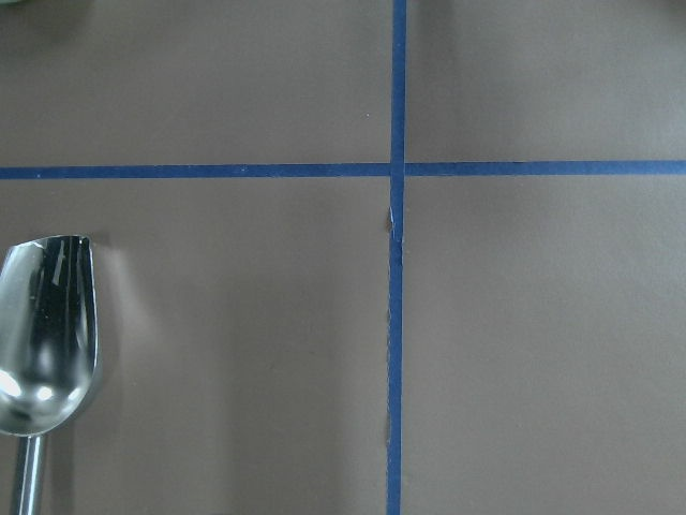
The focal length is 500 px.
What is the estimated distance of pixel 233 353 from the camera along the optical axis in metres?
0.38

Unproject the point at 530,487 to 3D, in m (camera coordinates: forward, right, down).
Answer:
(0.357, 0.134, 0.167)

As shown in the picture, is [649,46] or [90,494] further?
[90,494]

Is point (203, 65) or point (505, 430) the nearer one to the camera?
point (505, 430)

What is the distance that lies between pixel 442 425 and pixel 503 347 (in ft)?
0.24

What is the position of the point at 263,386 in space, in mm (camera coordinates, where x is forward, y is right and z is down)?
(377, -62, 100)

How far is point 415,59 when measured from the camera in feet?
1.23

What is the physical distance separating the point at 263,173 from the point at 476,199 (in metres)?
0.16

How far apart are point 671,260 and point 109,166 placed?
1.407 feet

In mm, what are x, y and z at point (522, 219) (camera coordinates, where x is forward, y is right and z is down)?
(364, 131, -27)

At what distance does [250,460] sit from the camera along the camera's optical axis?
1.235ft

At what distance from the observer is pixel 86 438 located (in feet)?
1.28

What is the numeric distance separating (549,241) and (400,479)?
0.674 feet

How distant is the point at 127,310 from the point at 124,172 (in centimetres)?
11.0

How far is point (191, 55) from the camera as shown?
0.39m

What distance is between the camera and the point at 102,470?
0.39 meters

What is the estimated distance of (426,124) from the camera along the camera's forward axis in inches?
14.66

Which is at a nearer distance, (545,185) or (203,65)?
(545,185)

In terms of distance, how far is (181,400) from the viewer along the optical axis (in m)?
0.38

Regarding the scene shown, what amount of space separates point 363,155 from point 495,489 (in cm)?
26.4

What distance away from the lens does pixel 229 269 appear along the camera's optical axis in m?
0.38
